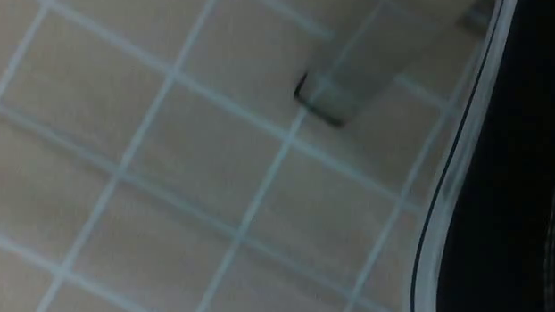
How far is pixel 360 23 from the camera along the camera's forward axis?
0.695 feet

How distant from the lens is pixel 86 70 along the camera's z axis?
29.3 centimetres

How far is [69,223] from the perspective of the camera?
0.937 feet

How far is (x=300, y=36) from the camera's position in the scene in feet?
1.000

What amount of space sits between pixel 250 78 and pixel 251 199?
45 mm

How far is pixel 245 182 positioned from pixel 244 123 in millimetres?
22

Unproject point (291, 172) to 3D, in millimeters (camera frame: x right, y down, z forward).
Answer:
(5, 6, 298)

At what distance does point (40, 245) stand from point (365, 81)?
128 mm

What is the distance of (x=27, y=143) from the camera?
11.29 inches

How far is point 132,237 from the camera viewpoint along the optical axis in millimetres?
288

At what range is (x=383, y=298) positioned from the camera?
0.298 m

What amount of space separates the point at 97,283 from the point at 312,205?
0.268 ft

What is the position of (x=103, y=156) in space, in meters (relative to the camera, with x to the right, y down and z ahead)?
(-0.062, 0.000, 0.290)

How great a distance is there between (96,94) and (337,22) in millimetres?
93

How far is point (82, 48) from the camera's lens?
0.962ft

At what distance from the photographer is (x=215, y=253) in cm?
29.1

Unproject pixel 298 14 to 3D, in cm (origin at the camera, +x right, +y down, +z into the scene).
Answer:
(0.8, -5.3, 30.5)

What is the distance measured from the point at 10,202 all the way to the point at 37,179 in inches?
0.48
